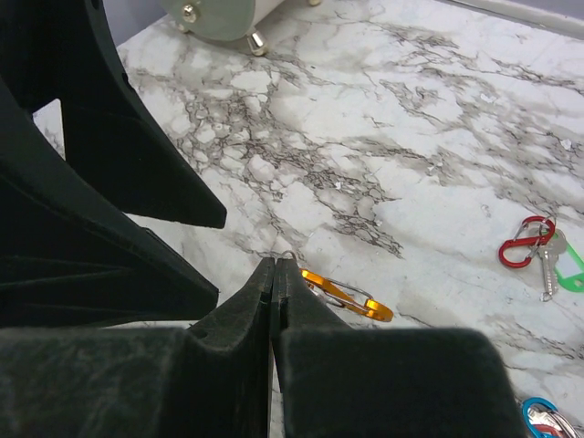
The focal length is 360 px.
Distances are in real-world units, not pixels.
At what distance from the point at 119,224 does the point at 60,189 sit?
0.020m

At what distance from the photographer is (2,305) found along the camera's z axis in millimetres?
114

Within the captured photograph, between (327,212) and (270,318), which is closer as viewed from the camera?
(270,318)

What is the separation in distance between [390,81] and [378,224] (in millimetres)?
187

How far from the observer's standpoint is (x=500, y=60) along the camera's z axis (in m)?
0.387

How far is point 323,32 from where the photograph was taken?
476 millimetres

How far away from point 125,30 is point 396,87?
47.0cm

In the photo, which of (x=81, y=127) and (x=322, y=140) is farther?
(x=322, y=140)

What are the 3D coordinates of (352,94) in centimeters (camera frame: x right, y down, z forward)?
(6.6, -14.1, 40.2)

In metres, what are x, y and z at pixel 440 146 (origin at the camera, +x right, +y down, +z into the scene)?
(0.140, -0.071, 0.341)

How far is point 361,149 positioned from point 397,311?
165mm

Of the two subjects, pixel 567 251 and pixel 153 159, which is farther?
pixel 567 251

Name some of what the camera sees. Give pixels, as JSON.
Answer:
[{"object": "orange carabiner", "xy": [351, 296]}]

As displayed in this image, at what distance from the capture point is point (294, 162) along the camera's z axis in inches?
14.35

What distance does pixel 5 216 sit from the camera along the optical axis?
0.100 m

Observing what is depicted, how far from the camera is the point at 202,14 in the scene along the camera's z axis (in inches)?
17.79

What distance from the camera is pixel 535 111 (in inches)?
13.43

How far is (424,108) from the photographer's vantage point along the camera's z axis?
1.215 feet
